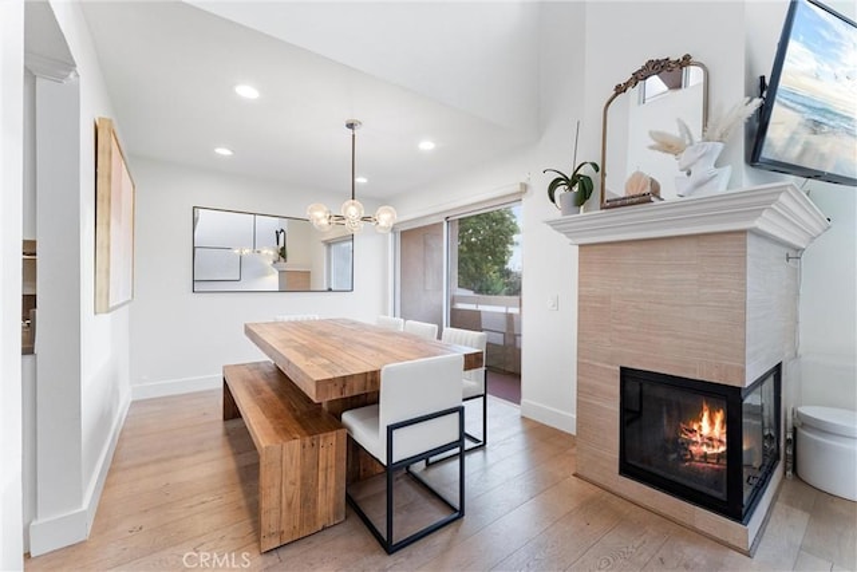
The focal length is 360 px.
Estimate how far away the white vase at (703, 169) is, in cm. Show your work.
Endpoints: (679, 169), (731, 169)
True size ≈ 24.8 cm
Size in pixels = 731 - 679 = 52 px
Distance = focal length * true size / size in pixels = 360 * 24.8 / 52 = 171.7 cm
